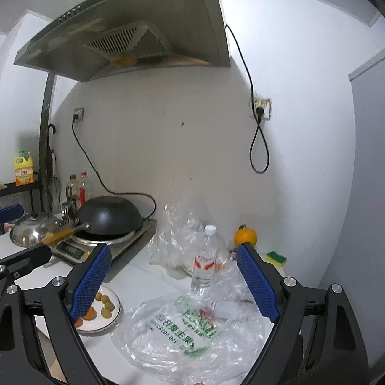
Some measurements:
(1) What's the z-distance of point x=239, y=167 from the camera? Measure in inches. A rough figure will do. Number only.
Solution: 29
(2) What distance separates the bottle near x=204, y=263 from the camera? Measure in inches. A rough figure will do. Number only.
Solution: 19
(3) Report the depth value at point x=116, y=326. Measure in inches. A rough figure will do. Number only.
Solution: 13
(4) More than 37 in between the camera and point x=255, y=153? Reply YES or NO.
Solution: NO
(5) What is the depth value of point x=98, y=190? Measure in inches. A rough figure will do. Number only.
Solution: 37
